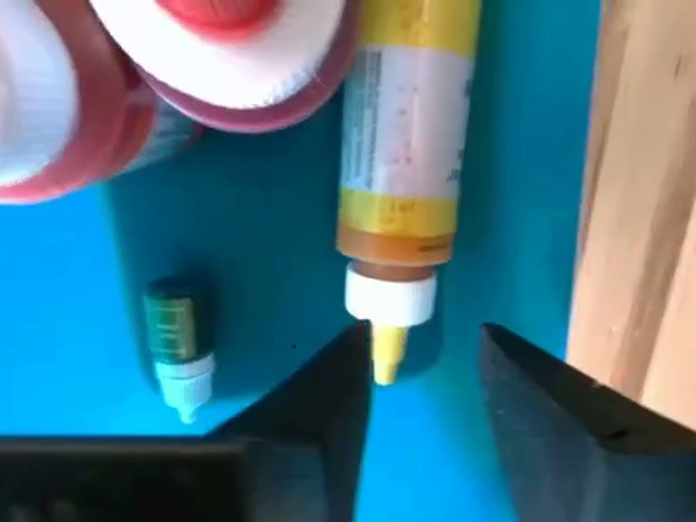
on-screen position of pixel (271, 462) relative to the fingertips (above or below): below
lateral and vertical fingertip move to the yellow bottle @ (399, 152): left: 0.8 cm, then up: 4.2 cm
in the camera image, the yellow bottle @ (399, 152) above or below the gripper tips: above
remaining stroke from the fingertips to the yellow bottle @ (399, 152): 1.6 cm
